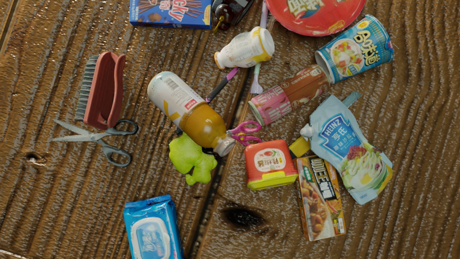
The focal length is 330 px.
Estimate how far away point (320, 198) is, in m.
0.605
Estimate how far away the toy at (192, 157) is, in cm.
62.5
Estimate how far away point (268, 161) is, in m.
0.564
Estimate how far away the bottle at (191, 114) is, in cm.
58.9
